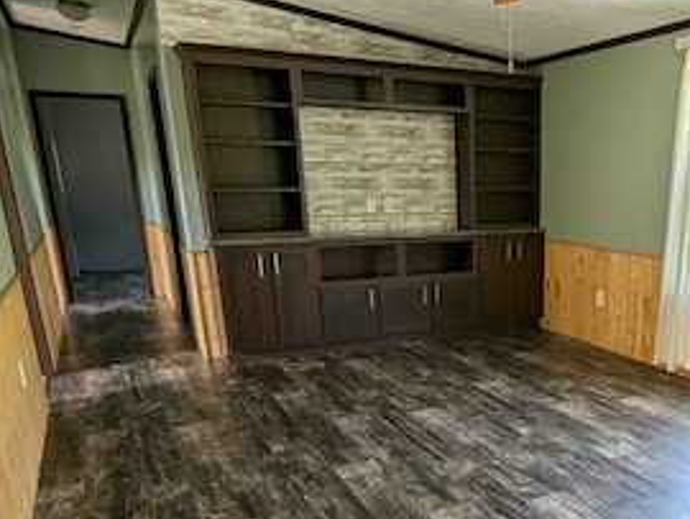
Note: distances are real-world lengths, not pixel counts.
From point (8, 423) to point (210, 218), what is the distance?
260 centimetres

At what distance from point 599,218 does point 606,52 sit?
122cm

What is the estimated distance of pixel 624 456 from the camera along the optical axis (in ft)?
10.0

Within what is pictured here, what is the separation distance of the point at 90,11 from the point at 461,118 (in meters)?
3.36

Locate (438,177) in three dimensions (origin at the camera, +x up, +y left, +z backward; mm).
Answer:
(684, -863, -6029)

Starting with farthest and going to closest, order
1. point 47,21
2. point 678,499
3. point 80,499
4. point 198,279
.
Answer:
point 47,21, point 198,279, point 80,499, point 678,499

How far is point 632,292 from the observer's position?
4.79 meters

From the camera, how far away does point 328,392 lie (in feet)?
14.8

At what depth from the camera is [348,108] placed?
576cm

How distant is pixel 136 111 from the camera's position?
27.4 feet

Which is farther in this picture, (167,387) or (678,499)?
(167,387)

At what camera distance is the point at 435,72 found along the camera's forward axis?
19.0ft

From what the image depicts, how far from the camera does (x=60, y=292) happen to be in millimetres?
7944

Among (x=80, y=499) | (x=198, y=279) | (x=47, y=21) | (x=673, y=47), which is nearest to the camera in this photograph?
(x=80, y=499)

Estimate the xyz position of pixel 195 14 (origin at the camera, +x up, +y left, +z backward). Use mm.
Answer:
(1629, 906, -5496)

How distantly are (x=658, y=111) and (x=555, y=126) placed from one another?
51.5 inches

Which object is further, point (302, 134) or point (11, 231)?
point (302, 134)

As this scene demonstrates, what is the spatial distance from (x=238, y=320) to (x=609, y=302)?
9.38ft

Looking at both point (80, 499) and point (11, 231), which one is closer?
point (80, 499)

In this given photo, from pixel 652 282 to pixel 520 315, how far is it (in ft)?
5.29

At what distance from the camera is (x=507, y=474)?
2994 millimetres

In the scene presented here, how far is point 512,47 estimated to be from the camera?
18.3ft

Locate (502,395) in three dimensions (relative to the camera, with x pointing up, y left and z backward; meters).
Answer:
(-0.87, -1.01, -4.17)
